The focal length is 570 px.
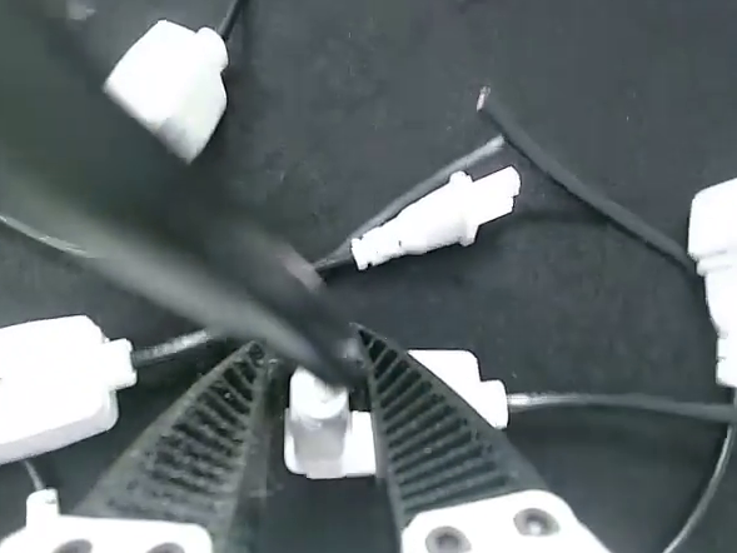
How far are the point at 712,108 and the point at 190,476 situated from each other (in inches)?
8.16

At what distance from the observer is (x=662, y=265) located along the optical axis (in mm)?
184

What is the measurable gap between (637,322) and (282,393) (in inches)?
4.66

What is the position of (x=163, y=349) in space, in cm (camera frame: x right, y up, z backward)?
(-5.6, -2.0, -15.5)

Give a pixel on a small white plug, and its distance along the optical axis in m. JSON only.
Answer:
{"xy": [320, 428], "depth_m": 0.119}

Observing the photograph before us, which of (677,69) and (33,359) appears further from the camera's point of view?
(677,69)

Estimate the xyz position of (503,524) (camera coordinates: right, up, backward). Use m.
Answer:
(0.018, -0.033, -0.076)

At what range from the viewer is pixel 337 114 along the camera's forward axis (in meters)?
0.190

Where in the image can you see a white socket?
(461,378)

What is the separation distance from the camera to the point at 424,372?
0.360ft

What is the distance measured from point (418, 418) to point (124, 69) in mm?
128

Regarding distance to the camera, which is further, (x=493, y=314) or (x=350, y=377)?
(x=493, y=314)

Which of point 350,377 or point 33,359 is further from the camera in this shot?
point 33,359

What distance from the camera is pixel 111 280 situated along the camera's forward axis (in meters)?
0.170

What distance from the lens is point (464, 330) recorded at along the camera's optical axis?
17.4 cm

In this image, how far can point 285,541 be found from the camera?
0.155m

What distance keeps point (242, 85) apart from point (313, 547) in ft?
0.472

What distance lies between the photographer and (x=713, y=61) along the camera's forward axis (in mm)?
206

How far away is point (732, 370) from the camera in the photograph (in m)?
0.169
